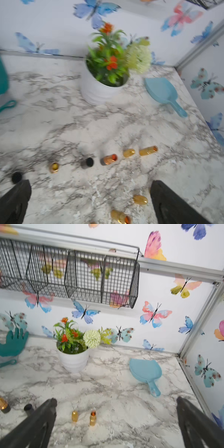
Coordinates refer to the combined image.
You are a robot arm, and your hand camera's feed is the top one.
[request] In this picture, how far from the camera is the surface at 76,202 in millimetres? Leave out the unit.
[reply] 267
[request] Assess if the surface at 127,144 is at a larger distance from the camera than the black cap at 16,177. (yes/no)
[reply] yes
[request] Find the distance between the surface at 8,114 and the camera. Give it in millimetres. Leave out the unit.
[reply] 269
[request] How much distance lies between the black cap at 16,177 and the surface at 114,25, point to point in millimetres? Leave out the unit.
[reply] 495
[request] Camera distance of the surface at 76,120 in millimetres? Leave out the unit.
[reply] 348
[request] Taking depth into account, what's the distance between the surface at 127,144 and the surface at 5,64 in millimetres? Leave out the unit.
[reply] 423
